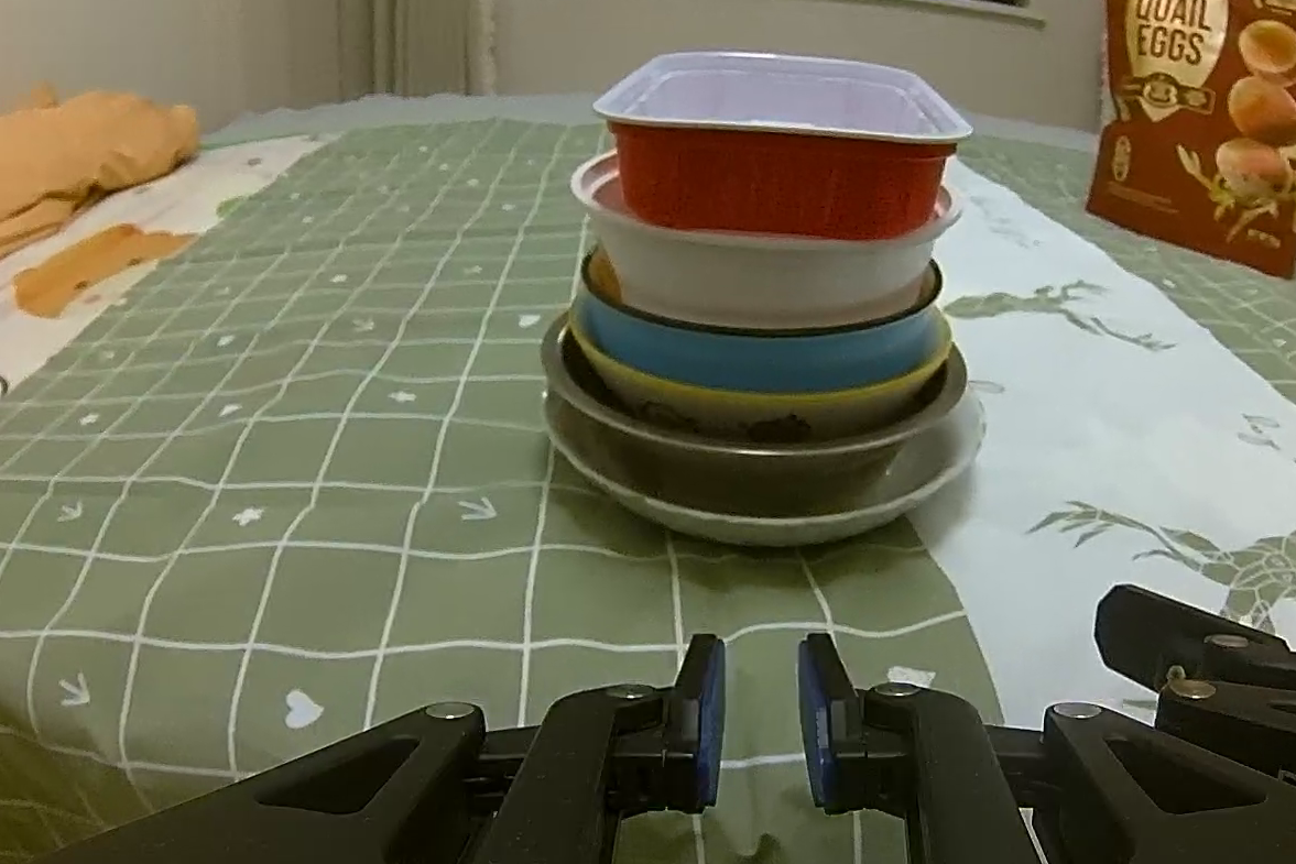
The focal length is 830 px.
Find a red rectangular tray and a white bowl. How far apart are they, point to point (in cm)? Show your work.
Red rectangular tray: at (782, 175), depth ≈ 23.6 cm
White bowl: at (765, 269), depth ≈ 25.7 cm
Offset in the image plane ≈ 2.5 cm
Depth offset = 25.7 - 23.6 = 2.1 cm
Straight-line distance = √(offset in the image plane² + depth offset²) = √(2.5² + 2.1²) = 3.3 cm
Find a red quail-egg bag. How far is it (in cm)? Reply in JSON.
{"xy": [1211, 98], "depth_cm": 71.4}
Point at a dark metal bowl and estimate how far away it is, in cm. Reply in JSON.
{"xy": [754, 467], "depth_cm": 27.8}
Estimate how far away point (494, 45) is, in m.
2.121
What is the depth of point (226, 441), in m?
0.341
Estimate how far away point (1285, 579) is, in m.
0.301
